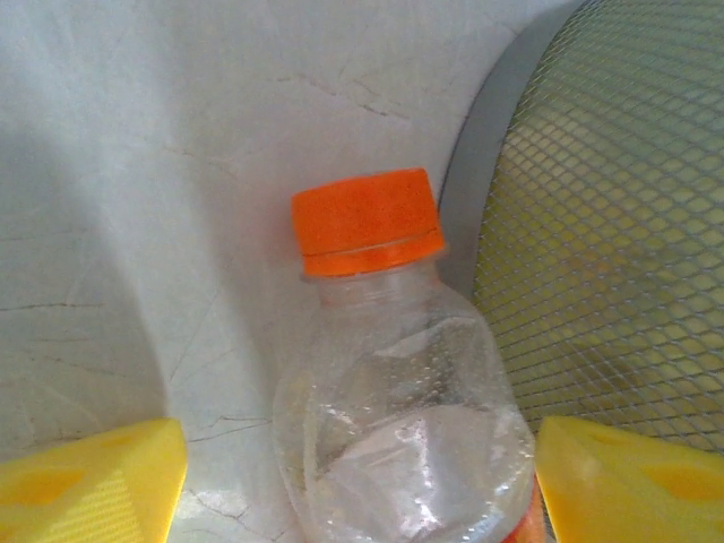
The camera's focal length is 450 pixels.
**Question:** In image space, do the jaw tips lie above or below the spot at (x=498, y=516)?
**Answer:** Above.

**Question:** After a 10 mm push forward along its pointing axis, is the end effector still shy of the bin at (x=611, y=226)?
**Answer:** Yes.

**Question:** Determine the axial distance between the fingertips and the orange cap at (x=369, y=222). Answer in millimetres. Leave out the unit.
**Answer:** 14

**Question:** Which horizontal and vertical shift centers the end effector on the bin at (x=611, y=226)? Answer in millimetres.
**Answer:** right 55, then up 39

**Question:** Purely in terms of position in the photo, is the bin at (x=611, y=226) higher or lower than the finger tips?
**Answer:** Higher.

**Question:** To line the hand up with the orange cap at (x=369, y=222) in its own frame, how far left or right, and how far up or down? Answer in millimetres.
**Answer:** right 2, then up 43

